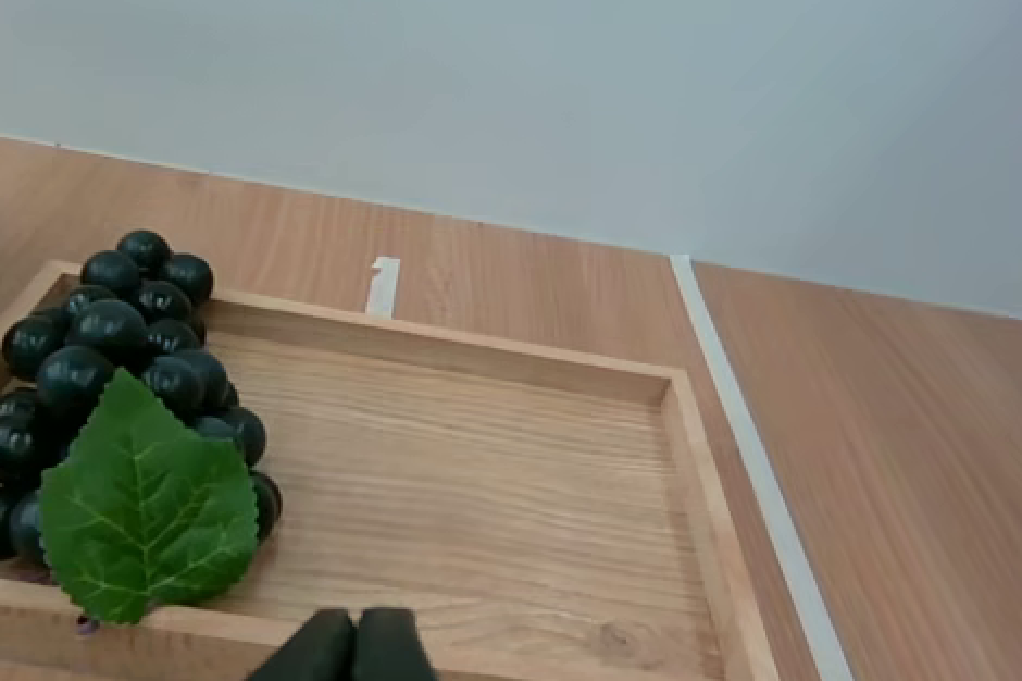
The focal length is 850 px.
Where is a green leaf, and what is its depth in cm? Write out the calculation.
Pixel: (151, 516)
Endpoints: (83, 611), (203, 439)
Size in pixels = √((203 − 83)² + (611 − 439)²) = 210 px
True size ≈ 5.0 cm
Distance = focal length × true size ÷ size in pixels = 850 × 5.0 ÷ 210 = 20.2 cm
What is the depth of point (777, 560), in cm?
31.1
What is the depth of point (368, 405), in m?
0.32
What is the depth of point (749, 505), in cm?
33.2
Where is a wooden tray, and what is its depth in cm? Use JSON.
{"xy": [512, 492], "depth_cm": 30.0}
